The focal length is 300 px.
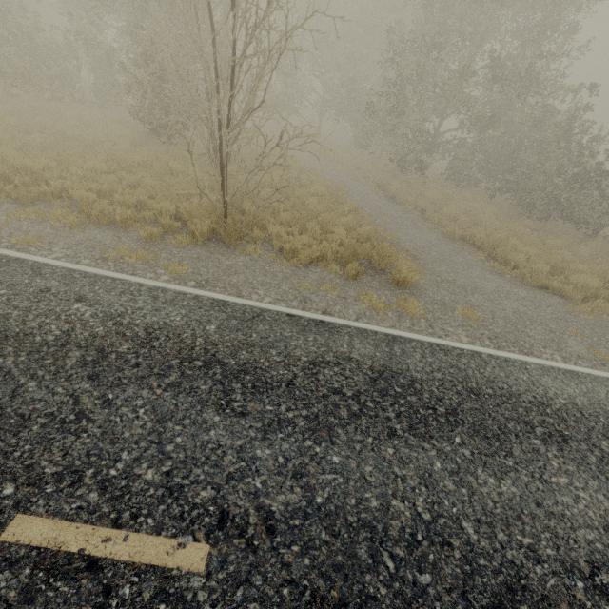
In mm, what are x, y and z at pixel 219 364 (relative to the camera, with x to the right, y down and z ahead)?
(-1123, 797, 4016)

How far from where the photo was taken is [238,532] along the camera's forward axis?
255 centimetres

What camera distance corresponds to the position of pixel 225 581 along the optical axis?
7.49 ft

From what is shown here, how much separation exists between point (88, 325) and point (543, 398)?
22.4ft

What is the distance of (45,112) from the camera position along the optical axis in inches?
555

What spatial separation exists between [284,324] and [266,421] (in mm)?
1903

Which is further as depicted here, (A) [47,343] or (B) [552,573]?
(A) [47,343]

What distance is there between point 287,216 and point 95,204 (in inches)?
191

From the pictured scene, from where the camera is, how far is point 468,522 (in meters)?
2.98

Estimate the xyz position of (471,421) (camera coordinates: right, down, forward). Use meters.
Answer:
(2.24, 1.56, 4.08)

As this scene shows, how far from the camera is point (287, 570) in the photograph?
241 cm

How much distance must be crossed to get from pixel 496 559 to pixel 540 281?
30.7 ft

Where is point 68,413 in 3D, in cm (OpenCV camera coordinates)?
(-239, 110, 308)

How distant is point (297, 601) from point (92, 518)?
1726 mm

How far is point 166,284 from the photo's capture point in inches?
212

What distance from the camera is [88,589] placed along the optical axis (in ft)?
6.94

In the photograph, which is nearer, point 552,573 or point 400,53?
point 552,573

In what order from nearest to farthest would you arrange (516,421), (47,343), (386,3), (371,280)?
(47,343) < (516,421) < (371,280) < (386,3)

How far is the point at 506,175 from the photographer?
17.1m

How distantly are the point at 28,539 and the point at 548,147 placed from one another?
69.8 feet

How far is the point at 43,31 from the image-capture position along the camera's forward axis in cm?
1523

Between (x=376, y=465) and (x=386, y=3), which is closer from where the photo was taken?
(x=376, y=465)

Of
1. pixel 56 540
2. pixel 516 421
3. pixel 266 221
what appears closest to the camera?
pixel 56 540
